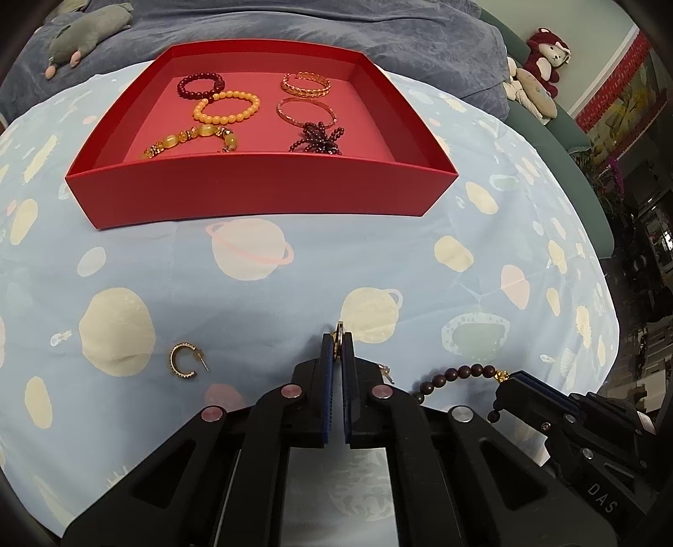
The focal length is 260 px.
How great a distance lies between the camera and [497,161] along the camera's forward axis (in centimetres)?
30.7

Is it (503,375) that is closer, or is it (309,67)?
(503,375)

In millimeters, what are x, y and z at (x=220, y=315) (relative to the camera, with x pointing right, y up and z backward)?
(-59, -21, -121)

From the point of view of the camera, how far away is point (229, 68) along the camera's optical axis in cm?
21.8

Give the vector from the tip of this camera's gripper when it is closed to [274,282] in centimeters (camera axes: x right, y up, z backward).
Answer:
(-3.4, 3.0, -0.6)

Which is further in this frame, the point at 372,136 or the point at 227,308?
the point at 372,136

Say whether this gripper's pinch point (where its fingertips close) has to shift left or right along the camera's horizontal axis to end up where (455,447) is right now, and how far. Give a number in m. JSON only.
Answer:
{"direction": "right", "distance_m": 0.033}

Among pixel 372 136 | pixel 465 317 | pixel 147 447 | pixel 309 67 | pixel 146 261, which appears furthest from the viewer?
pixel 309 67

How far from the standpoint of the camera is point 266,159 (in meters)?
0.11

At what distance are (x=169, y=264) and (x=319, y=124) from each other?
159 millimetres

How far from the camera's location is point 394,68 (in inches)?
26.09

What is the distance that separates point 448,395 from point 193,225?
0.605 feet

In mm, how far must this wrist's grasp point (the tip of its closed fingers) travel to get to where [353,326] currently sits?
13

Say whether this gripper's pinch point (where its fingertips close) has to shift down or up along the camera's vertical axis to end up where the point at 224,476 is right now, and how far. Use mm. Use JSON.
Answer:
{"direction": "down", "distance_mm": 22}

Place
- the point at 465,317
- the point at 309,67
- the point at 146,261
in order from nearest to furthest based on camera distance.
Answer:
the point at 146,261
the point at 465,317
the point at 309,67

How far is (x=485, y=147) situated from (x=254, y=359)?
0.41 metres

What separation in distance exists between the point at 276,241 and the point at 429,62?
1.02 metres

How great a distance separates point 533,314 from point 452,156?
0.637ft

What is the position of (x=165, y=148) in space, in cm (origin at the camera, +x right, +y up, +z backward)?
(-13.4, 9.8, -15.2)

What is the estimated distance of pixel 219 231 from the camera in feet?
0.45

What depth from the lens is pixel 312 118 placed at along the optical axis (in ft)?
0.70

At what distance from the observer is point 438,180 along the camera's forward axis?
0.501 ft

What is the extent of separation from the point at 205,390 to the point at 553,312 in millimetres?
312

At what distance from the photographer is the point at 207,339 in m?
0.11

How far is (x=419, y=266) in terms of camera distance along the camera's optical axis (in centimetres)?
17.0

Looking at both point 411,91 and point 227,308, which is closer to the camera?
point 227,308

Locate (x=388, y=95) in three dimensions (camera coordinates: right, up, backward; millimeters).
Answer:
(50, 174, -207)
